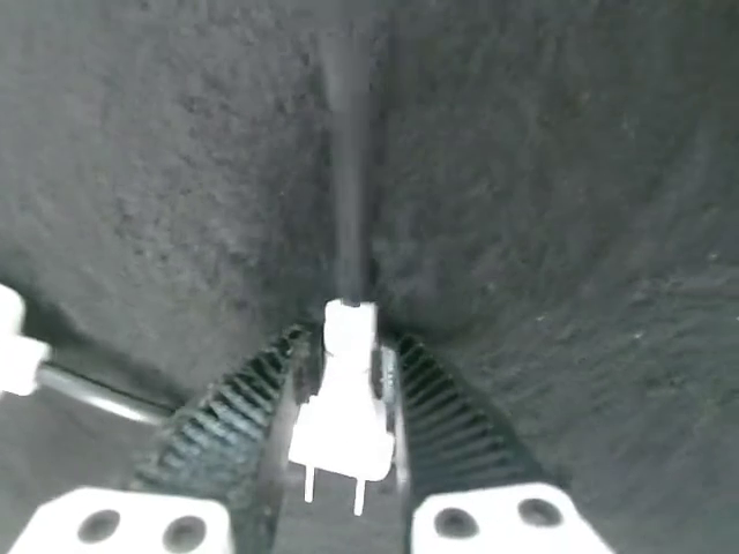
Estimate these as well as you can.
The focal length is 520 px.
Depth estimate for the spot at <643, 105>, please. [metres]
0.089 m

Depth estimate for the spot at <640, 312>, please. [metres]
0.108 m

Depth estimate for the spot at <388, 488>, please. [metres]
0.140 m

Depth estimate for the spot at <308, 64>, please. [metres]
0.089 m

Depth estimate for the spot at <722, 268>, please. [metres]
0.102 m

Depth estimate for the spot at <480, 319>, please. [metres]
0.111 m

